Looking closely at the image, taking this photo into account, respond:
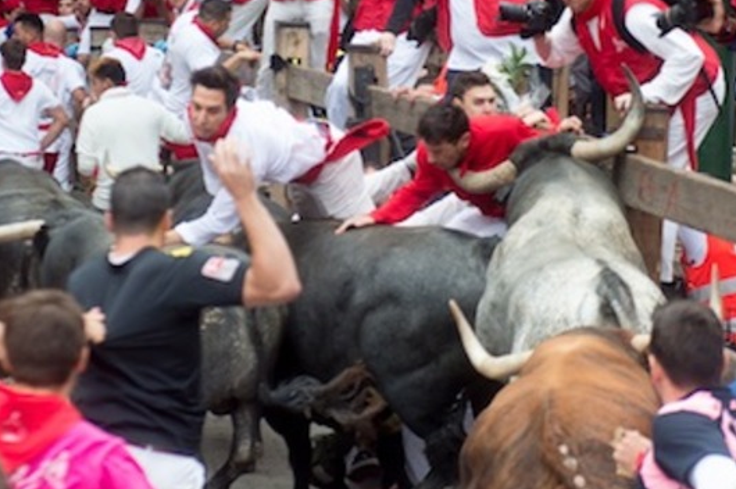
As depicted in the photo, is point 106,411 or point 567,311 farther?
point 567,311

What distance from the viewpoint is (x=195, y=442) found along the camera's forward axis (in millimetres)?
6787

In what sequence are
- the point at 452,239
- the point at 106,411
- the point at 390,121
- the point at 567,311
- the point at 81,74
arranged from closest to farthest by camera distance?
the point at 106,411 < the point at 567,311 < the point at 452,239 < the point at 390,121 < the point at 81,74

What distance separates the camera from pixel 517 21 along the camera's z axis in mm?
11440

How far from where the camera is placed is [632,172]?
31.6 feet

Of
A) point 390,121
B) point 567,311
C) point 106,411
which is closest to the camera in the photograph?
point 106,411

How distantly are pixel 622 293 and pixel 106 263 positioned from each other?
225cm

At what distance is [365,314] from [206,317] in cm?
71

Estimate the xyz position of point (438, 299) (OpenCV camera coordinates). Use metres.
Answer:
(0.30, 0.24, 9.52)

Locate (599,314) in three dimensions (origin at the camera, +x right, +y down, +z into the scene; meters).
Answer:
(0.85, 0.26, 8.15)

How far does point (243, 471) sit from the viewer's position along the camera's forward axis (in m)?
9.74

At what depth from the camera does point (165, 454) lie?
664 cm

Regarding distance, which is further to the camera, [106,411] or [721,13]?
[721,13]

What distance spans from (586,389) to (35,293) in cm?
204

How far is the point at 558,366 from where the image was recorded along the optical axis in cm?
708

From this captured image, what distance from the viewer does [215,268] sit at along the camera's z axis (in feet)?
21.3

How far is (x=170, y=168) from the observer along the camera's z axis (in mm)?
12873

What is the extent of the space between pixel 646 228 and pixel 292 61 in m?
5.68

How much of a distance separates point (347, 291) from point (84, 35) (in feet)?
42.3

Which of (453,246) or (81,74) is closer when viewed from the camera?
(453,246)

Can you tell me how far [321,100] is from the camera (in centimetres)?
1426

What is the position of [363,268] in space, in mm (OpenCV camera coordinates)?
(-22, 108, 9820)

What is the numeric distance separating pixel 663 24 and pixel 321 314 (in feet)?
6.56
